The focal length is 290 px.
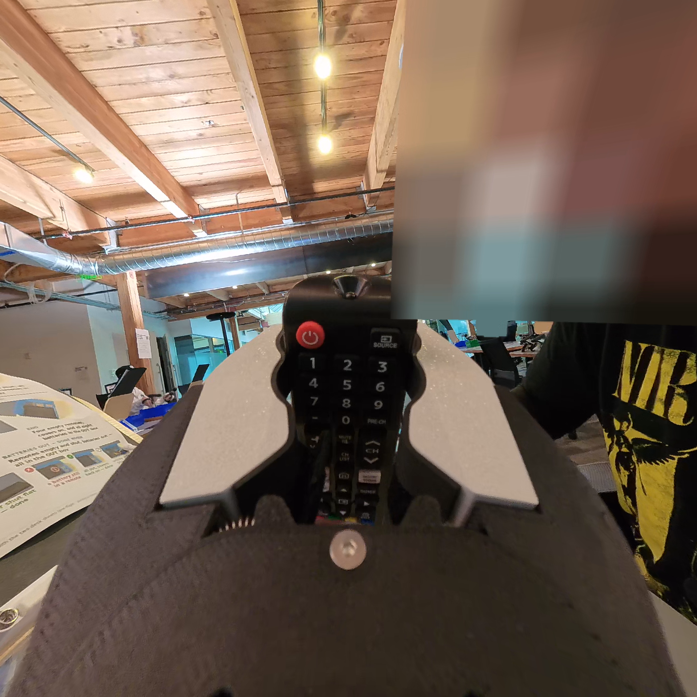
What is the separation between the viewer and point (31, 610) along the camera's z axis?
189mm

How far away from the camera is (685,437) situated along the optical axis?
27.5 cm

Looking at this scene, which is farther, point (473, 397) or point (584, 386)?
point (584, 386)

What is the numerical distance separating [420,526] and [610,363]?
1.337ft

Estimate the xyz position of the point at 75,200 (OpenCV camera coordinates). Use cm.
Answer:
(-330.1, -178.7, 353.3)

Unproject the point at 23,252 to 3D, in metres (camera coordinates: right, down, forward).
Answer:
(-3.367, -0.992, 3.032)

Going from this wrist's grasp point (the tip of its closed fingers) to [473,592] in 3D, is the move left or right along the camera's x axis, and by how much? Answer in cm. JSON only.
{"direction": "right", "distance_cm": 1.8}

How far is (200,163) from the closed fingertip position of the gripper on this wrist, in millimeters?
4130

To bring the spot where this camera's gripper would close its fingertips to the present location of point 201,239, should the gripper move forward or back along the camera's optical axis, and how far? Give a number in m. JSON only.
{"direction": "forward", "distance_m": 4.035}

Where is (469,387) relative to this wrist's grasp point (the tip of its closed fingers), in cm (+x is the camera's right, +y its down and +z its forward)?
(3.6, 2.2, -5.5)

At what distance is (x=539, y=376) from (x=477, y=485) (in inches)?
18.66

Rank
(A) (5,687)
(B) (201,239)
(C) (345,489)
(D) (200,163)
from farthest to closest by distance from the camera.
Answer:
1. (B) (201,239)
2. (D) (200,163)
3. (A) (5,687)
4. (C) (345,489)

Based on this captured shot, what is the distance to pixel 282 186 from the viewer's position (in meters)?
3.365

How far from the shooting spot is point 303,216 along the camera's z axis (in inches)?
172.02

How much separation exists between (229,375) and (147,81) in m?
3.440

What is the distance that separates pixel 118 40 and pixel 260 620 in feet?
10.902

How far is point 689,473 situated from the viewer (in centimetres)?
27.5

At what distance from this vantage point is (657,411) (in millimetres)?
295

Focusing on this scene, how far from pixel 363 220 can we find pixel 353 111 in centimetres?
125.3

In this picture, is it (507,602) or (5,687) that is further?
(5,687)

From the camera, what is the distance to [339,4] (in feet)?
6.637

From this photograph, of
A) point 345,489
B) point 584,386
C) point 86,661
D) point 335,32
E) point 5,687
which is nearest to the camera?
point 86,661

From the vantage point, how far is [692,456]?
0.271m

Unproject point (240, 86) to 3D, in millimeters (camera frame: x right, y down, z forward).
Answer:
(-773, -1873, 2094)

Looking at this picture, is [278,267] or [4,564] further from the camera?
[278,267]

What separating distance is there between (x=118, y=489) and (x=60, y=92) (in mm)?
3165

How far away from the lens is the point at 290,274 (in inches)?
180.10
